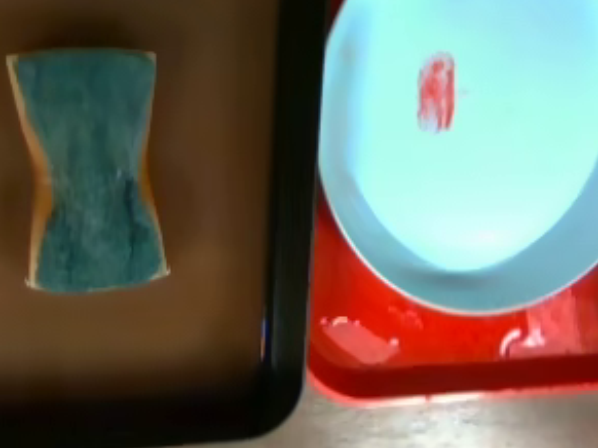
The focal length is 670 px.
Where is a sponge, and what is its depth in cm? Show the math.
Pixel: (81, 87)
Edges: (80, 49), (101, 289)
Size in pixels = √((101 - 80)² + (289 - 49)²) = 241 px
Real size ≈ 8.8 cm
Distance from the camera = focal length · real size / size in pixels = 670 · 8.8 / 241 = 24.5 cm
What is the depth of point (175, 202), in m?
0.29
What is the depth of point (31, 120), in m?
0.24
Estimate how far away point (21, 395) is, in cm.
29.0
